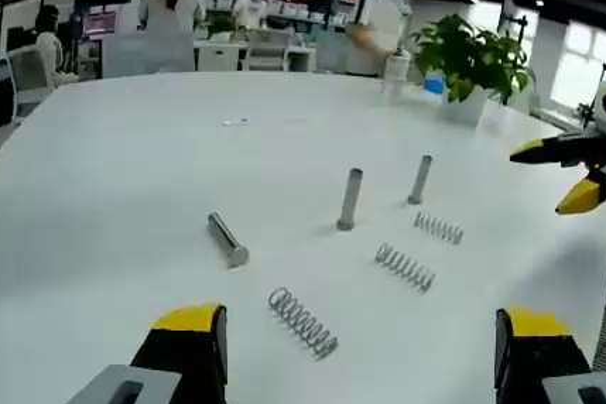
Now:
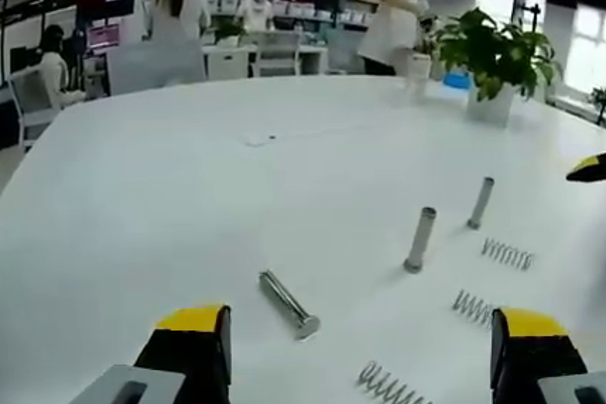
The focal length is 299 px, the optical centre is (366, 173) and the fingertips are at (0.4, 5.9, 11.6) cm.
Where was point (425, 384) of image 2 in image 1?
[334, 319]
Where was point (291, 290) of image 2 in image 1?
[233, 231]
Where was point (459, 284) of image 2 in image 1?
[386, 244]
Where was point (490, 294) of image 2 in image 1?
[416, 255]
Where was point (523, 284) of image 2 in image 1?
[452, 255]
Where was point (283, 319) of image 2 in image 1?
[219, 250]
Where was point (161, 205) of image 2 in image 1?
[140, 167]
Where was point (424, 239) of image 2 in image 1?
[353, 198]
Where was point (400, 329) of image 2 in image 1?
[321, 271]
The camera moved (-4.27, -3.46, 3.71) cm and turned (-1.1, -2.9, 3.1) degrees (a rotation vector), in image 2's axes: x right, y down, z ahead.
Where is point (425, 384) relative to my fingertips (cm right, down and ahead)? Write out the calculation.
In image 1: (334, 319)
Lens distortion: too large to triangulate
Depth ≈ 14.5 cm
Right of the camera ≈ 3.6 cm
Down from the camera ≈ 12.8 cm
From the fingertips = (right, down, depth) − fingertips = (3.6, 12.8, 14.5) − (0.4, 5.9, 11.6) = (3.2, 6.9, 2.9) cm
Would the fingertips close on that exact spot? no
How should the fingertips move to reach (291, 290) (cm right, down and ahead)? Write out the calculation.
In image 1: (233, 231)
Lens distortion: large, but it mostly cancels out here
Corrected for the turn = (233, 231) rotated by (1.1, 2.9, -3.1) degrees = (254, 230)
Disparity in y = 230 − 290 = -60 px
Pixels from centre = 230 − 173 = 57 px
Depth = (focal length × move down − pixels from centre × move ahead) ÷ disparity = (299 × (-3.46) − 57 × 3.71) ÷ (-60) = (-1034.54 − 211.47) ÷ (-60) = -1246.01 ÷ (-60) = 20.8 cm
Right of the camera ≈ -5.6 cm
Down from the camera ≈ 8.7 cm
From the fingertips = (right, down, depth) − fingertips = (-5.6, 8.7, 20.8) − (0.4, 5.9, 11.6) = (-6.0, 2.8, 9.2) cm
Would the fingertips close on that exact spot? no
